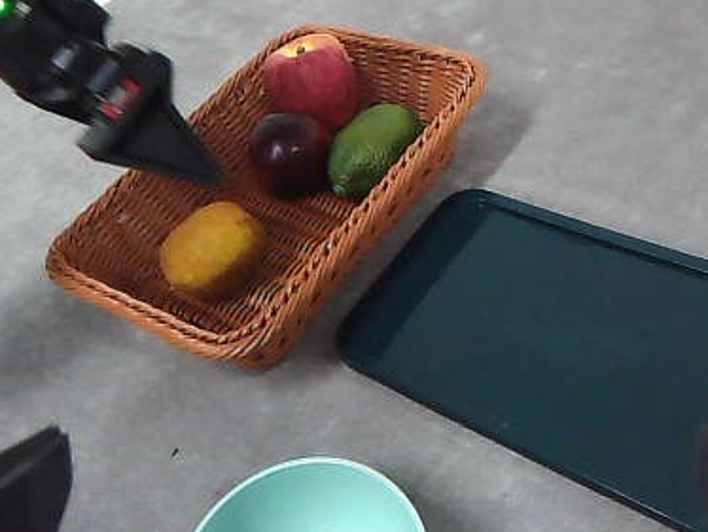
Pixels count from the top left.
I'm aiming for the flat dark teal tray at (601, 351): left or right from here?
Options: left | right

right

tcp to the flat dark teal tray at (601, 351) along the approach axis, how far
Options: 165 mm | 329 mm

329 mm

